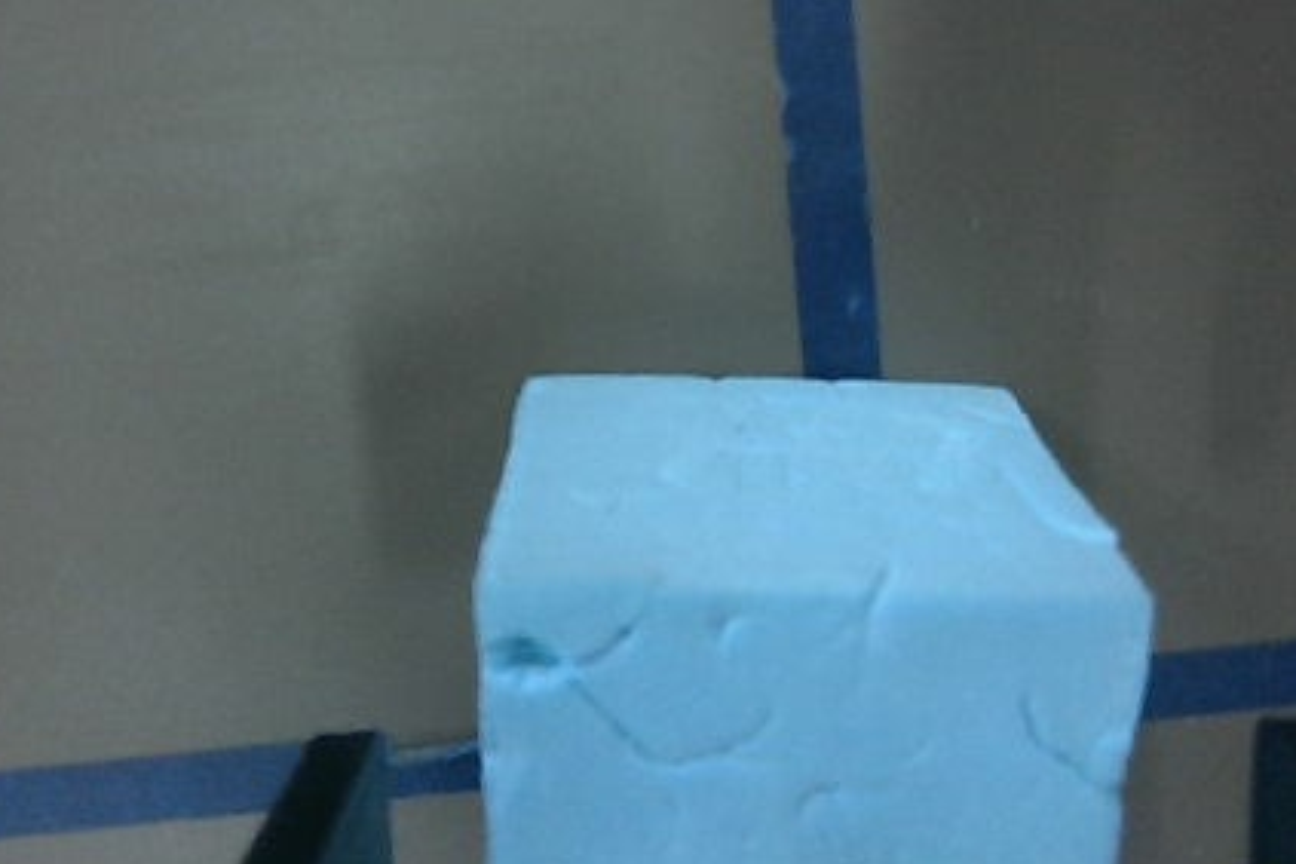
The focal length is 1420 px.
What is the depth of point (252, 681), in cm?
18.8
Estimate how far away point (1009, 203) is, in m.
0.176
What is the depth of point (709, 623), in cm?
12.2
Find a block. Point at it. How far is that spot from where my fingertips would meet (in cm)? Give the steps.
Where the fingertips would meet: pixel (810, 757), depth ≈ 16.0 cm
Block: pixel (807, 687), depth ≈ 12.3 cm
Forward = object depth - fingertip depth = 12.3 - 16.0 = -3.7 cm
Right of the fingertips ≈ -0.3 cm
Down from the fingertips ≈ -1.9 cm
Total distance = √(forward² + right² + down²) = √((-3.7)² + (-0.3)² + (-1.9)²) = 4.2 cm
